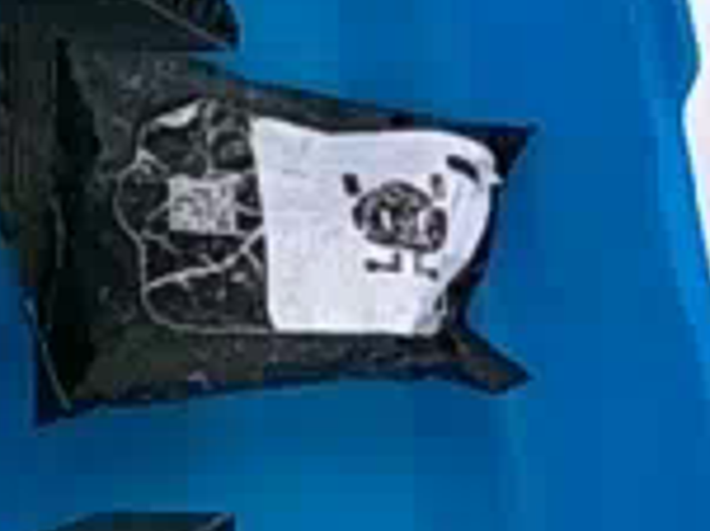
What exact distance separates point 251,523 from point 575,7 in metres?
0.163

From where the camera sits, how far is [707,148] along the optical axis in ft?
1.219

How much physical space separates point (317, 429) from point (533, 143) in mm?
102

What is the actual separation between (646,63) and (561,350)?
0.084 m

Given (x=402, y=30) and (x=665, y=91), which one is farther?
(x=402, y=30)

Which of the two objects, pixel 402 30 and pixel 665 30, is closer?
pixel 665 30

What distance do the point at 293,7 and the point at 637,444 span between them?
0.515ft

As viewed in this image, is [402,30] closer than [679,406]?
No

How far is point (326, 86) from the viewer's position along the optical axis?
0.987 ft

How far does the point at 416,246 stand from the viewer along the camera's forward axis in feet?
0.859

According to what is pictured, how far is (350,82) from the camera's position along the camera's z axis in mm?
305

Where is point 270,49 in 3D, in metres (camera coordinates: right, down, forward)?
(-0.022, -0.060, 0.296)

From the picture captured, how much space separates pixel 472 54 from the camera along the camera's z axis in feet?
1.030

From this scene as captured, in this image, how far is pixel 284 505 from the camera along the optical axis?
0.268 metres

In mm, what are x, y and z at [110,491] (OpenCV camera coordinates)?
(-55, 53, 253)

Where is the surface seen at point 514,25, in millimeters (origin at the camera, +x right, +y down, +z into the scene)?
(48, -71, 299)

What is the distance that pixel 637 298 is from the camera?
0.266m

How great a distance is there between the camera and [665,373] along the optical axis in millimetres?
259

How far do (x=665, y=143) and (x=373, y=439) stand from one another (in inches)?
4.42

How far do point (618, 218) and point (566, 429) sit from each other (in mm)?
63

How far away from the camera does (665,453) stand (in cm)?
25.9
